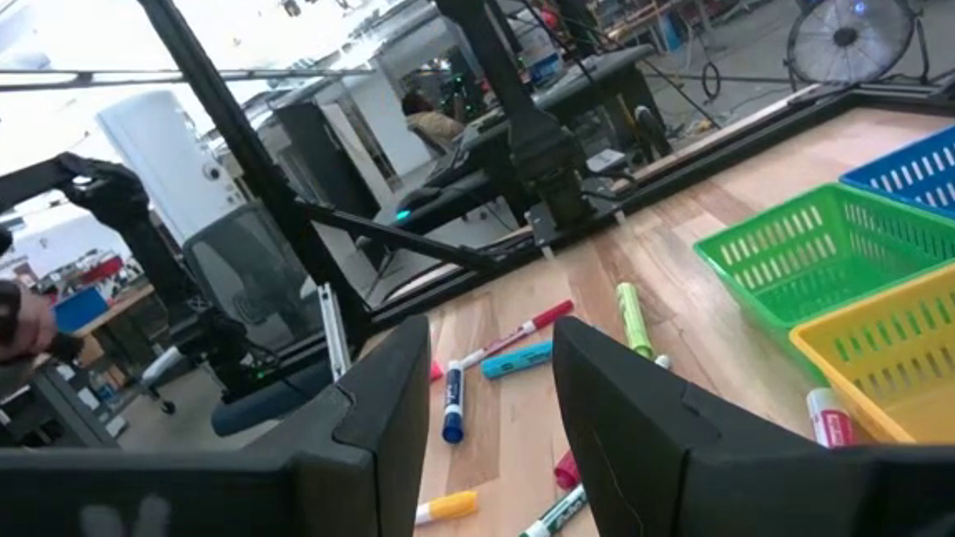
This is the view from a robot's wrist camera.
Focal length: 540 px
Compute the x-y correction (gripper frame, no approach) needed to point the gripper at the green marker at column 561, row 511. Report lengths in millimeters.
You'd move 62mm to the right and 208mm down.
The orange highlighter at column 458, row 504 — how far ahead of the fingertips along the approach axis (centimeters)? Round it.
Something like 19cm.
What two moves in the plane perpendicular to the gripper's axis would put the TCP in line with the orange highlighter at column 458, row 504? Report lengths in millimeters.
You'd move 2mm to the right and 249mm down.
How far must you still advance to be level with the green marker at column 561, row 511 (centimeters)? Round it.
Still 15cm.
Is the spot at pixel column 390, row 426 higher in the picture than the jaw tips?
No.
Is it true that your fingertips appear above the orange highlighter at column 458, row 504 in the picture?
Yes.
